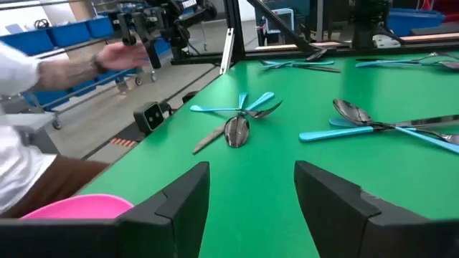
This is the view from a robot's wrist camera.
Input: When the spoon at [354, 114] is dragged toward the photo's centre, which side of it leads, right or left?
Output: Left.
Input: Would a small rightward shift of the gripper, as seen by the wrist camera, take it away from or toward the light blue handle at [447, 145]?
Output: Toward.
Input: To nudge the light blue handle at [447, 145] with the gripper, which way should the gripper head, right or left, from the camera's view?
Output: Right.
